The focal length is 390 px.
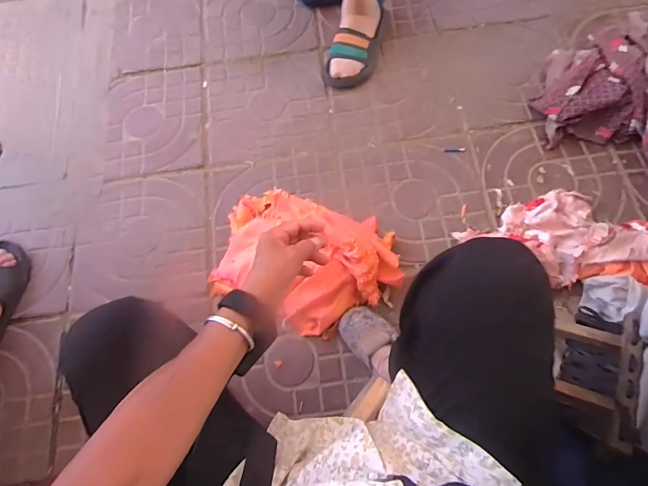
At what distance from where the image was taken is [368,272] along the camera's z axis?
0.733 meters

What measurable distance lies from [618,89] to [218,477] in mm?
1036

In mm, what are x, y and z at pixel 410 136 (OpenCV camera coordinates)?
(211, -258, 942)

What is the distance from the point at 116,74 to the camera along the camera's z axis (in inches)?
40.59

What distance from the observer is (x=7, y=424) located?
0.722m

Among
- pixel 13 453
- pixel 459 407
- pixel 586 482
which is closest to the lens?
pixel 459 407

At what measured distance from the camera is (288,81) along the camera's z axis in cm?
100.5

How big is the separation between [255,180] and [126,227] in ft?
1.019

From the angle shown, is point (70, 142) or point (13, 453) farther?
point (70, 142)

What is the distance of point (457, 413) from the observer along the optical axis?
1.287 feet

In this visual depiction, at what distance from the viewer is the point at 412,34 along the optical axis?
1046 mm

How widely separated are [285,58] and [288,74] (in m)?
0.056

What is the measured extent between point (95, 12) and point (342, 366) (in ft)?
3.915

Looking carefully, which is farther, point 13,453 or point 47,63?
point 47,63

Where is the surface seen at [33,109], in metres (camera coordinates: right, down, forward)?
(-0.779, -0.358, 1.039)

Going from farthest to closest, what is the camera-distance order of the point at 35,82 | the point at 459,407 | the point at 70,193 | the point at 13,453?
the point at 35,82 → the point at 70,193 → the point at 13,453 → the point at 459,407

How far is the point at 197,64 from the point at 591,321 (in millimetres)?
1082

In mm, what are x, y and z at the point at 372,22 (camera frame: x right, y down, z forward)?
(120, -549, 966)

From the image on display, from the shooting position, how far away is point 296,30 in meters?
1.058

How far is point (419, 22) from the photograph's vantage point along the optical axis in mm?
1059

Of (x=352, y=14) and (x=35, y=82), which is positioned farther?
(x=35, y=82)

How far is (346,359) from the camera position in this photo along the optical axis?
760mm

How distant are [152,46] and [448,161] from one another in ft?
2.801
